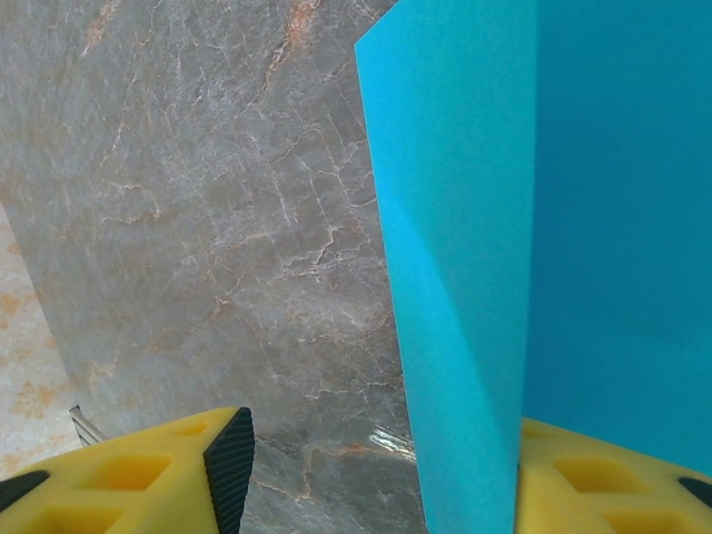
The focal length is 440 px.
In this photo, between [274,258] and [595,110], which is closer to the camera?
[595,110]

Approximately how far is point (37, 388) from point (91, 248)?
0.397 m

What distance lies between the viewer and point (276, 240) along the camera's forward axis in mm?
191

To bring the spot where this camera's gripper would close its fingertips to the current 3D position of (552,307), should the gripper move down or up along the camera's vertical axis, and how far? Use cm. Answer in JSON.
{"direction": "up", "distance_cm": 2.3}

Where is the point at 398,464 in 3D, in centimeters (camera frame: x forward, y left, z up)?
(18.5, -1.6, -8.6)

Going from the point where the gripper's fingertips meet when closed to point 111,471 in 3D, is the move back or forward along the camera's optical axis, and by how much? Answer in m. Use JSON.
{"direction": "back", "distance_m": 0.025}

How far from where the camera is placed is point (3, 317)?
57.2cm

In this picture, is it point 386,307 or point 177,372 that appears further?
point 177,372

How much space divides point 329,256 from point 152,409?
0.997 ft

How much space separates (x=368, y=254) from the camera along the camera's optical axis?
0.158 meters

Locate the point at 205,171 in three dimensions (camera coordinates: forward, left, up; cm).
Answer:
(21.0, 7.5, 4.4)

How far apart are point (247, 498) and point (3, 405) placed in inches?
19.20

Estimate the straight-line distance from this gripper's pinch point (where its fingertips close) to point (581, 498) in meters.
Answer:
0.046

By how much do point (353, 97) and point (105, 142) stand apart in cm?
20.9

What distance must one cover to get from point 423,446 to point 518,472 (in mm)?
106

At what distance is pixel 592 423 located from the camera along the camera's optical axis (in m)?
0.118

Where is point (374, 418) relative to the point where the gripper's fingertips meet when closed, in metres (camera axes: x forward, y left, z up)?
(0.092, -0.006, -0.031)

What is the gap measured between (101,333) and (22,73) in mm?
226

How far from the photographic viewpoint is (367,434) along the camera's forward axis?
0.192 m

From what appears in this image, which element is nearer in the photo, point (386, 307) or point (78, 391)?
point (386, 307)

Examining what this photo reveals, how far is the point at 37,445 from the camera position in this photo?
24.21 inches

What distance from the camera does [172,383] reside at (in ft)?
1.080

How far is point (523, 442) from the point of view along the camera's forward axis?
73 millimetres

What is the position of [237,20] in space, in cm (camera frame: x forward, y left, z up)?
(16.4, 4.7, 9.2)

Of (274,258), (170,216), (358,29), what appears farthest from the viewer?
(170,216)

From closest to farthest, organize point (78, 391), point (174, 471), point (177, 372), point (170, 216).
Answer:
point (174, 471), point (170, 216), point (177, 372), point (78, 391)

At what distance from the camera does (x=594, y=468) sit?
7.0 centimetres
